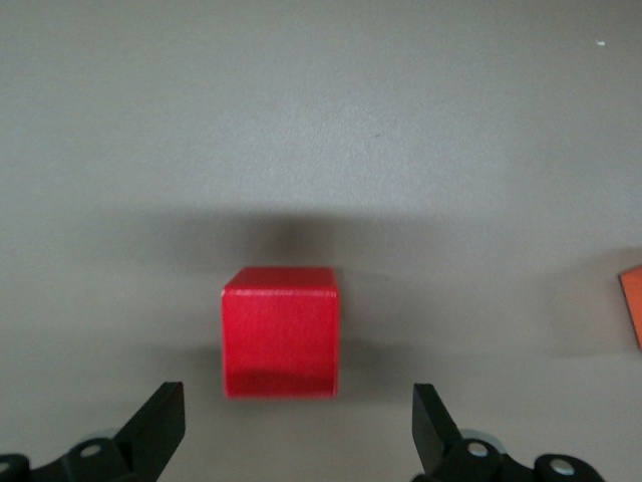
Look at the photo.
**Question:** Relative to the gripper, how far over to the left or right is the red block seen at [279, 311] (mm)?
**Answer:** 9 mm left.

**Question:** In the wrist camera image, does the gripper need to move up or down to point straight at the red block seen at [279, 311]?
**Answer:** Up.

